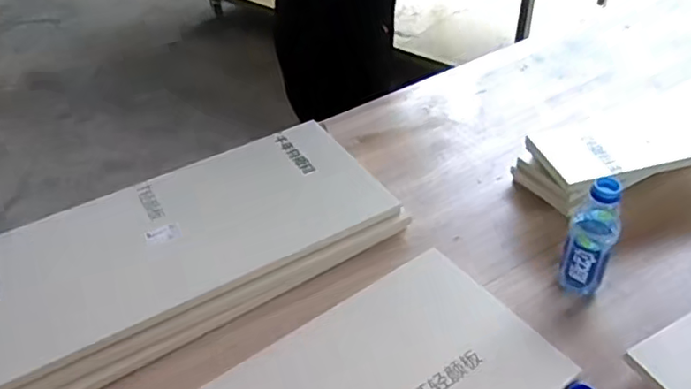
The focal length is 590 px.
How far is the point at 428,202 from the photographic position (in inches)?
43.41

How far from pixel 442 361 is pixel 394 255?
0.22m

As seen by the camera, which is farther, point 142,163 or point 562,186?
point 142,163

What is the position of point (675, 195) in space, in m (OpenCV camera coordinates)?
(0.556, 0.002, 0.992)

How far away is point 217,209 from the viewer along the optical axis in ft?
3.40

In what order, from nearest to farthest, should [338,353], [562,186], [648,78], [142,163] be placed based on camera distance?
[338,353]
[562,186]
[648,78]
[142,163]

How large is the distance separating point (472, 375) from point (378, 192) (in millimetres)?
365

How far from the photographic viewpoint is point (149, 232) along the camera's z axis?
97.7 cm

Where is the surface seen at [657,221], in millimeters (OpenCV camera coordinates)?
(512, 44, 963)

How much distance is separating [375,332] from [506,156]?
523 millimetres

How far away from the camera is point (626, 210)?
956 millimetres

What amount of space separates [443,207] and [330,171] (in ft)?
0.73

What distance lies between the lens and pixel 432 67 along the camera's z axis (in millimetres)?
2499

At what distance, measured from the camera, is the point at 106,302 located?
898mm

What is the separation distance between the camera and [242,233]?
1.00 metres

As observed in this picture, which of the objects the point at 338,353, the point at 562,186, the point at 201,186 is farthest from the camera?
the point at 201,186

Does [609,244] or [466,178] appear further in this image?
[466,178]

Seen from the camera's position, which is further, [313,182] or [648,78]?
[648,78]

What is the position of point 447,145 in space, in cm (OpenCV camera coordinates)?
(21.6, -10.4, 124.4)

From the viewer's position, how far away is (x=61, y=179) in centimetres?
250.5

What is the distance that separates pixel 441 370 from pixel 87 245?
59.5 cm

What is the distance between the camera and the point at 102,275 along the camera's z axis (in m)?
0.92

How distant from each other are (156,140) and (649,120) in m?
1.90
